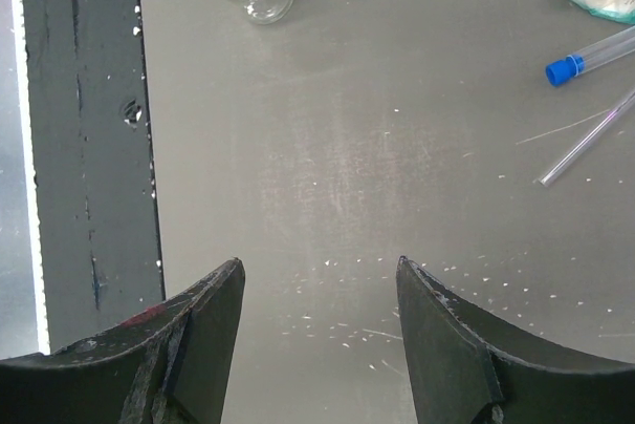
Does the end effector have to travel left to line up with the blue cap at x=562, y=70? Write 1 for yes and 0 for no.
0
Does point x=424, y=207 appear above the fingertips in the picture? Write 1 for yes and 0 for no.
1
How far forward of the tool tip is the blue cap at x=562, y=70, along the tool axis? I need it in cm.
13.3
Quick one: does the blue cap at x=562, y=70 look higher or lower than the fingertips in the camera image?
higher
